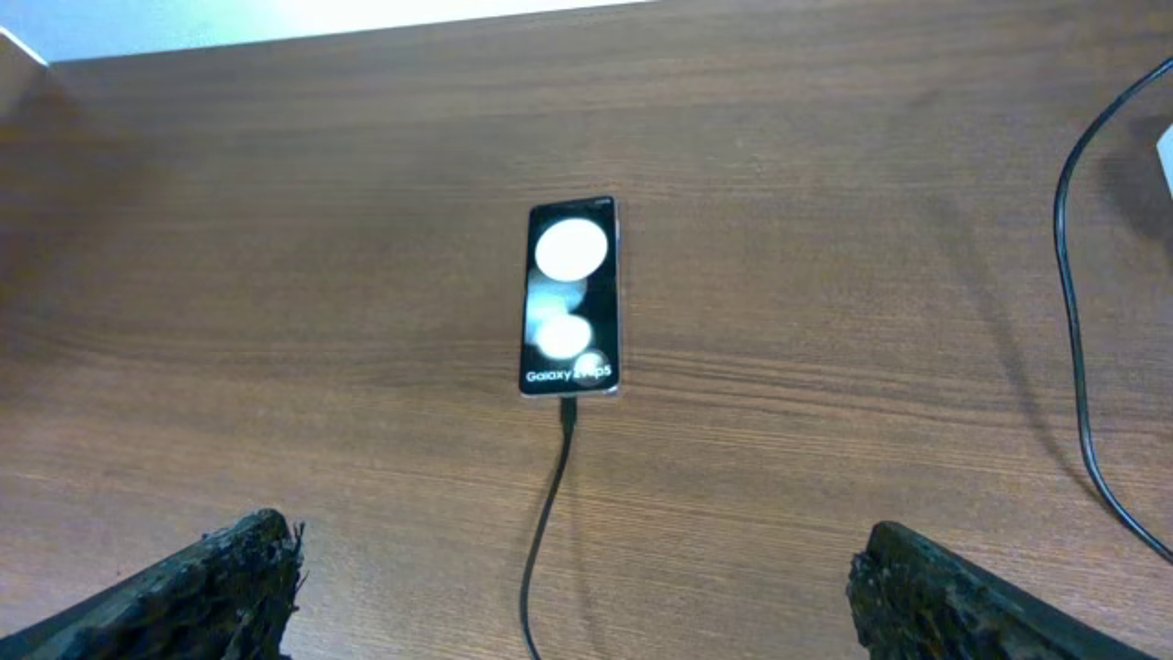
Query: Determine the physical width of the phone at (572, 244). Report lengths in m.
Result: 0.071 meters wide.
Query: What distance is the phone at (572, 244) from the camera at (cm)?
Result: About 46.3 centimeters.
